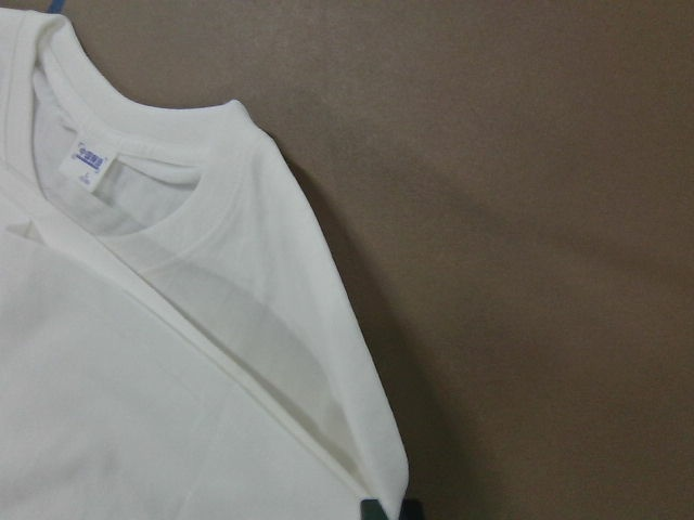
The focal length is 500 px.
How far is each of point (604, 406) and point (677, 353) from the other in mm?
29

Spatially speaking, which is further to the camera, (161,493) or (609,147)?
(161,493)

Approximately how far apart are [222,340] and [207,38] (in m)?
0.148

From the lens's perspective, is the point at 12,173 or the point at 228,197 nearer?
the point at 228,197

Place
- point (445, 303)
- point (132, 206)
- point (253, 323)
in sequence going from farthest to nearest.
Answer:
1. point (132, 206)
2. point (253, 323)
3. point (445, 303)

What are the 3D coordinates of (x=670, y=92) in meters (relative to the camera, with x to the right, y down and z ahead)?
(0.112, -0.058, 0.174)

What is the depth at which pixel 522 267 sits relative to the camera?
186mm

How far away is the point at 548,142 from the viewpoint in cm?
18.7

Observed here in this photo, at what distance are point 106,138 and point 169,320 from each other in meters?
0.104

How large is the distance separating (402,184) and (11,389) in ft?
0.771

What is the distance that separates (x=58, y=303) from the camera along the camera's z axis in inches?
10.28

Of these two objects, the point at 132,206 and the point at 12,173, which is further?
the point at 12,173

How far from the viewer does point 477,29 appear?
0.655 feet

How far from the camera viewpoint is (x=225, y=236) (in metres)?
0.232

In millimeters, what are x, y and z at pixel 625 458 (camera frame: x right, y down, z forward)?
(94, 68, 169)

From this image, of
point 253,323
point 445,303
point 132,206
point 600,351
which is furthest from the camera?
point 132,206

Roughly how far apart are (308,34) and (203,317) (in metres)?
0.139

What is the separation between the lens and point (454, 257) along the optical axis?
0.195 m

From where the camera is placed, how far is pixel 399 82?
0.687ft

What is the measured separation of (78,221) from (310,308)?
0.146 metres

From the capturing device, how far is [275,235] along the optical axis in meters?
0.219

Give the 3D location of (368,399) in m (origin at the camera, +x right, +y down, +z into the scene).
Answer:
(0.007, 0.047, 0.167)

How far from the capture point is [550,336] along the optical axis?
181 millimetres
